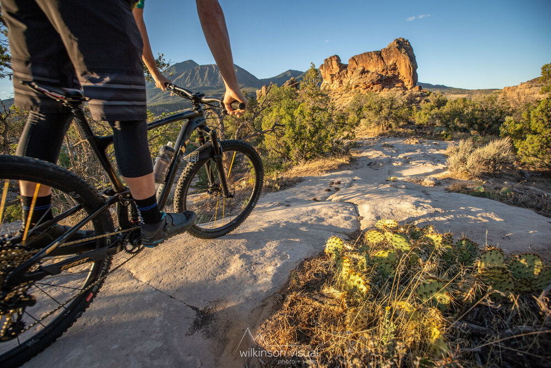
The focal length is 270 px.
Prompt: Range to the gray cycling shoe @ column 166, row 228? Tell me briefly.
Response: It's about 1.226 metres away.

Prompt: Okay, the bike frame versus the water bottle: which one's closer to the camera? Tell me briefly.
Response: The bike frame, it seems.

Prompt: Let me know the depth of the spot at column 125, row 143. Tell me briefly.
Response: I'd estimate 1.011 metres.

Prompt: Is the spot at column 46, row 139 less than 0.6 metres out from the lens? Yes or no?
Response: No

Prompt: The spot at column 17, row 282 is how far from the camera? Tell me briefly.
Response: 0.909 metres from the camera.

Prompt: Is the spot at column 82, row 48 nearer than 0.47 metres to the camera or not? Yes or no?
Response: No

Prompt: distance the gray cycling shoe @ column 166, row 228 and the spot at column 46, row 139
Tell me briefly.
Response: Just about 0.566 metres.

